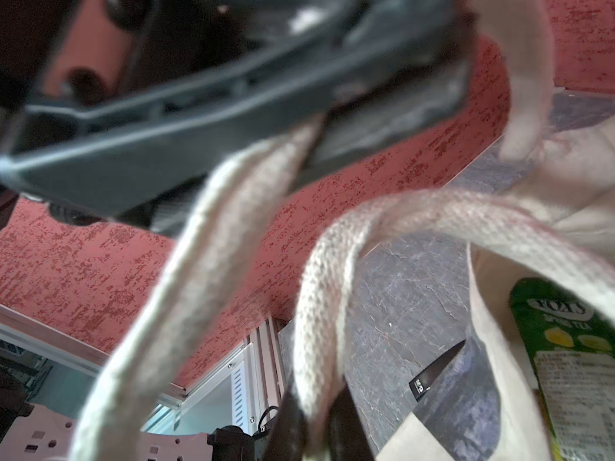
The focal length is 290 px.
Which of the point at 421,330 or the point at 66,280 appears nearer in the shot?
the point at 421,330

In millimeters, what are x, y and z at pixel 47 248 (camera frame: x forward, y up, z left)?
(504, -28, 441)

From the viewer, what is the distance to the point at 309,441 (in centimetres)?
7.4

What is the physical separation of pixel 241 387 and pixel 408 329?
0.364 metres

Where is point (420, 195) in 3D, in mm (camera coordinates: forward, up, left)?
(85, 10, -33)

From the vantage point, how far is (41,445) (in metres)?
0.285

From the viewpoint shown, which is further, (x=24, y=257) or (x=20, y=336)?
(x=20, y=336)

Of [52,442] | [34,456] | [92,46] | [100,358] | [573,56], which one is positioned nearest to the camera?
[92,46]

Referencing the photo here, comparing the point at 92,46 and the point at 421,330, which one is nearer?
the point at 92,46

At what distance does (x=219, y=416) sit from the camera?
0.603 metres

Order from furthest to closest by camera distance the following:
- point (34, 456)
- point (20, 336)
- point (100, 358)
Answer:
1. point (100, 358)
2. point (20, 336)
3. point (34, 456)

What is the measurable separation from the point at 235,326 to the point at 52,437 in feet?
1.272

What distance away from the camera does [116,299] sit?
57.7 centimetres

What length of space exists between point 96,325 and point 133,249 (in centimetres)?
18.5

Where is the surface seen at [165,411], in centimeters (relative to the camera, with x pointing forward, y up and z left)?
(71.9, -40.5, 34.1)

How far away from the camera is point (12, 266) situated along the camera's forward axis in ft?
1.651

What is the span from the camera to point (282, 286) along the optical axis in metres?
0.655

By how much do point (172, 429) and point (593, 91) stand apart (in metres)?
1.041

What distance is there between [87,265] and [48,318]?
13.5 centimetres

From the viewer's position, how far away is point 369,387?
17.34 inches

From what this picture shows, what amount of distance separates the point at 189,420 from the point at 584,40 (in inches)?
39.22

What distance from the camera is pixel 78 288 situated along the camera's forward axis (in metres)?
0.550

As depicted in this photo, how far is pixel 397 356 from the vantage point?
0.439 metres
